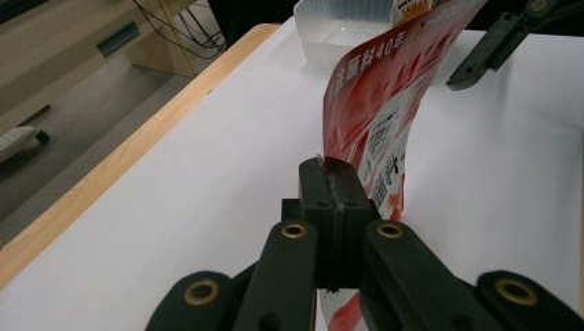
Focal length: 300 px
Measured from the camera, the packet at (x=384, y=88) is 12.2 cm away.
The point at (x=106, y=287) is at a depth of 30.9 cm.
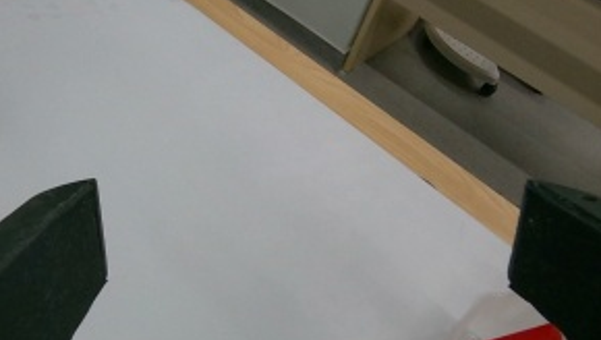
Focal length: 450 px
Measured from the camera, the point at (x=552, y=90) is 133.2 cm away.
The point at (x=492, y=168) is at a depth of 157.2 cm.
